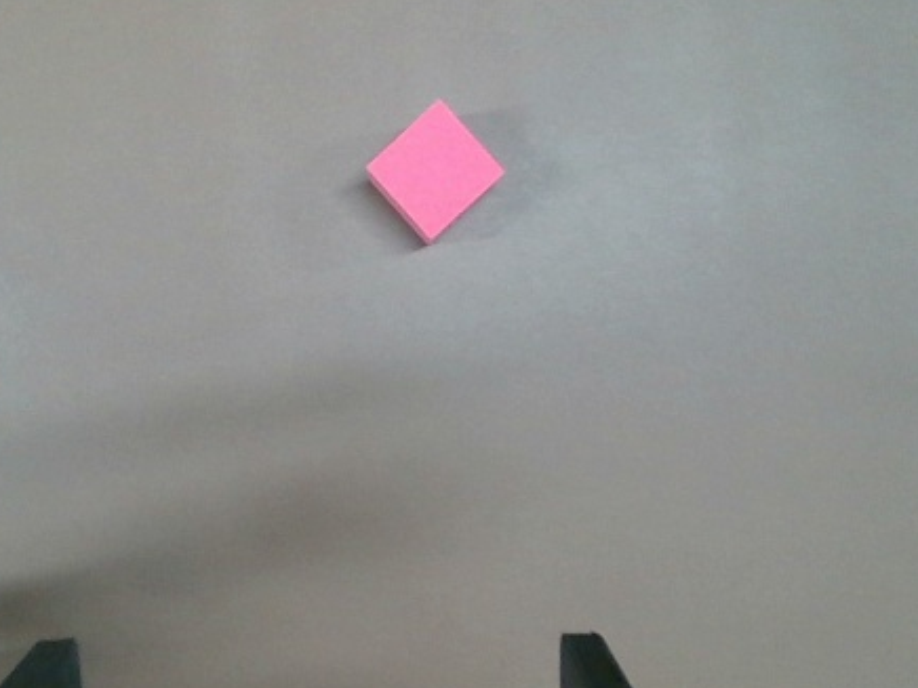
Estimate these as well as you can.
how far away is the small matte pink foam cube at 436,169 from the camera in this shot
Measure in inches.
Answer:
18.9 in
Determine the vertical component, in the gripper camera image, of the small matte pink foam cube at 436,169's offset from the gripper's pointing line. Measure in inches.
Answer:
5.1 in up
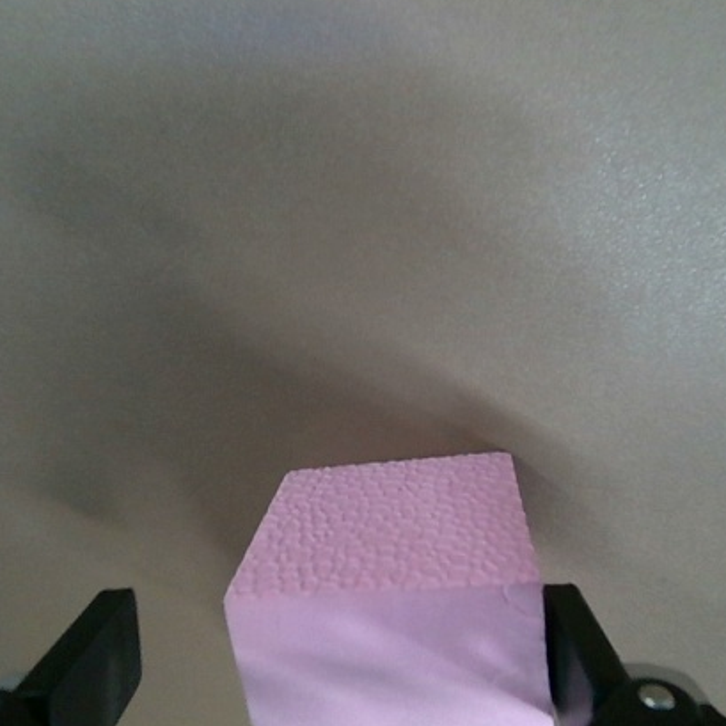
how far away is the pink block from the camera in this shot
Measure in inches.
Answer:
5.0 in
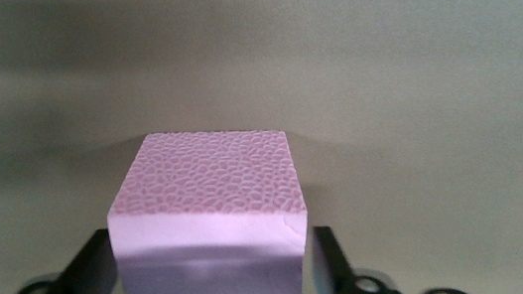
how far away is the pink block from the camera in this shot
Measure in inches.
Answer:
4.4 in
